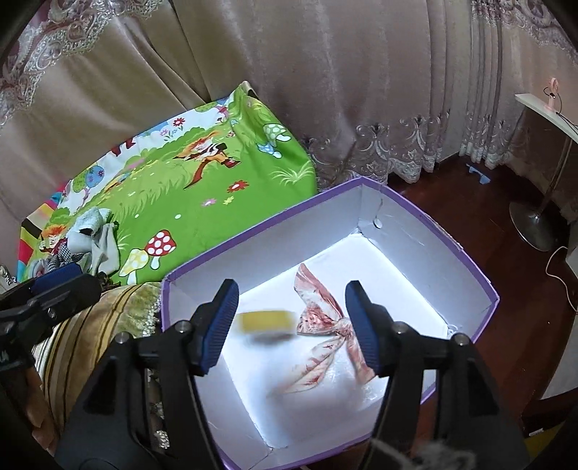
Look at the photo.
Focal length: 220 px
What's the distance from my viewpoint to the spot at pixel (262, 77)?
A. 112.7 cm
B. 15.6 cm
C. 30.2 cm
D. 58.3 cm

D.

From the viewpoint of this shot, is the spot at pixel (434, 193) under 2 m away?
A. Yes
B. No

A.

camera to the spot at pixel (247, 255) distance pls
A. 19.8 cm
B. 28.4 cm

B.

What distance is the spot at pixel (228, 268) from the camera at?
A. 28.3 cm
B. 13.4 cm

A.

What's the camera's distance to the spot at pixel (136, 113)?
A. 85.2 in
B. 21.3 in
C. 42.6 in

B.

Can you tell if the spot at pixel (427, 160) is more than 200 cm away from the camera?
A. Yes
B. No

B.

